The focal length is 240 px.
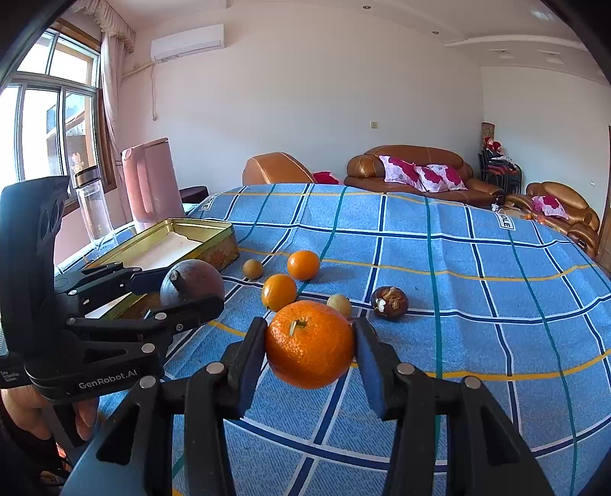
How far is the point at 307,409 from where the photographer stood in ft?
0.475

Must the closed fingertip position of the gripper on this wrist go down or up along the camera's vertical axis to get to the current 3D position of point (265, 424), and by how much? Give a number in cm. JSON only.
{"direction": "down", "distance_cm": 7.7}

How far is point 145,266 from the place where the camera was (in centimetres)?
33.5

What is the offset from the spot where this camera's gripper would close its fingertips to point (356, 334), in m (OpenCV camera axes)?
(0.022, -0.003, -0.024)

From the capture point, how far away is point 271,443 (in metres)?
0.121

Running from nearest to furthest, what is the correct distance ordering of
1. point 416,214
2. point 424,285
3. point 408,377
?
point 408,377, point 424,285, point 416,214

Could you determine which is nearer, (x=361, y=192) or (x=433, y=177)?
(x=361, y=192)

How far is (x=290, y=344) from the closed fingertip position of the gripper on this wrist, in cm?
3.4

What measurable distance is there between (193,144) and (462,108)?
3.970m

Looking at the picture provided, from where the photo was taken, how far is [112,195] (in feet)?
5.220

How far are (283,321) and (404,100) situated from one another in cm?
340.5

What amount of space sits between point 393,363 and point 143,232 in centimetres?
45.4

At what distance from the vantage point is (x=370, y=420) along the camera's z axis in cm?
13.2

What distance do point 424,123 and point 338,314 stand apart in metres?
3.557

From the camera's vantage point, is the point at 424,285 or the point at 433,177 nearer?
the point at 424,285

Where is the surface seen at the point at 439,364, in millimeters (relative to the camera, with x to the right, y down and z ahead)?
(110, 86, 162)

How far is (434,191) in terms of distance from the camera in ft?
7.074

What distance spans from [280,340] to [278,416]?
8.6 centimetres

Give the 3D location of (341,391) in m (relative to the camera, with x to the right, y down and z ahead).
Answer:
(0.025, 0.097, 0.156)

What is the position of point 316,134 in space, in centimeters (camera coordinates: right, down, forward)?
(9.2, -146.1, 237.6)

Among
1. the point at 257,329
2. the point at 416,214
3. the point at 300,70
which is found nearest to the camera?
the point at 257,329

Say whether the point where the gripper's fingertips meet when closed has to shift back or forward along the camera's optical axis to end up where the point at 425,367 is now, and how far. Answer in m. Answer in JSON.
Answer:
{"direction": "forward", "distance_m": 0.034}

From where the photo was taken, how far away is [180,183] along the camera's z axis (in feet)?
7.219

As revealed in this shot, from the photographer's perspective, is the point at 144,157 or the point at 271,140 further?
the point at 271,140

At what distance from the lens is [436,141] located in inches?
107.68

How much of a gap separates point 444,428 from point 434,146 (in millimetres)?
3655

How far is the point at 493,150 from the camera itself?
247.5 cm
